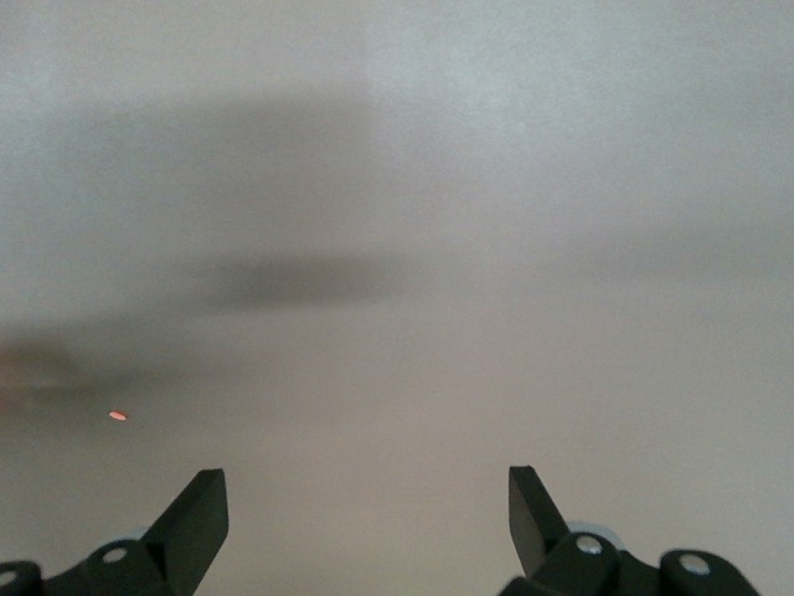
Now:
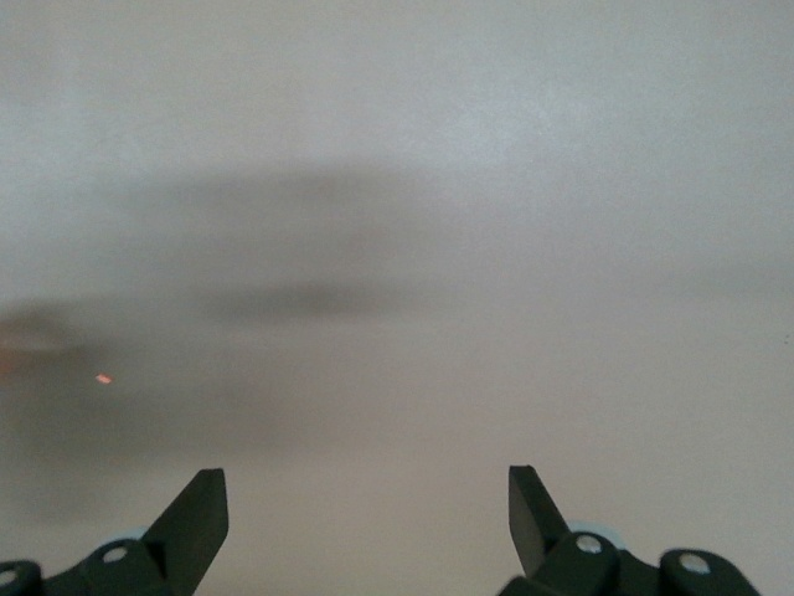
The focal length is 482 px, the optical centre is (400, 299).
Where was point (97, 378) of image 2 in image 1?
[110, 414]
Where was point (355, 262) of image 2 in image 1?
[428, 276]
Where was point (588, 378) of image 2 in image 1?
[690, 400]
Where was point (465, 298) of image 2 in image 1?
[558, 315]
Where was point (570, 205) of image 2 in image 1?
[694, 204]
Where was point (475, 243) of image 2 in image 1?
[576, 252]
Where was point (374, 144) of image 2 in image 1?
[458, 130]
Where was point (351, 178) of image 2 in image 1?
[428, 173]
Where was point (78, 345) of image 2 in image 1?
[85, 379]
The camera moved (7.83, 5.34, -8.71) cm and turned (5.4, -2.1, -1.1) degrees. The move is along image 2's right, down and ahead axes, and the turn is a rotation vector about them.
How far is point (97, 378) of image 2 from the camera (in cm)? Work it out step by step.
In image 1: (110, 414)
Lens distortion: small
With the camera's turn undone = (110, 414) rotated by (-5.4, 2.1, 1.1) degrees = (124, 455)
Disparity in y = 455 − 378 = 77 px
Pixels from centre = 455 − 299 = 156 px
Depth = (focal length × move down − pixels from centre × move ahead) ÷ disparity = (482 × 5.34 − 156 × (-8.71)) ÷ 77 = (2573.88 − (-1358.76)) ÷ 77 = 3932.64 ÷ 77 = 51.1 cm
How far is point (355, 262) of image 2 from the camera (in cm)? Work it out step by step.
In image 1: (428, 276)
Lens distortion: small
With the camera's turn undone = (428, 276) rotated by (-5.4, 2.1, 1.1) degrees = (446, 322)
Disparity in x = 446 − 355 = 91 px
Pixels from centre = 446 − 400 = 46 px
Depth = (focal length × move right − pixels from centre × move ahead) ÷ disparity = (482 × 7.83 − 46 × (-8.71)) ÷ 91 = (3774.06 − (-400.66)) ÷ 91 = 4174.72 ÷ 91 = 45.9 cm
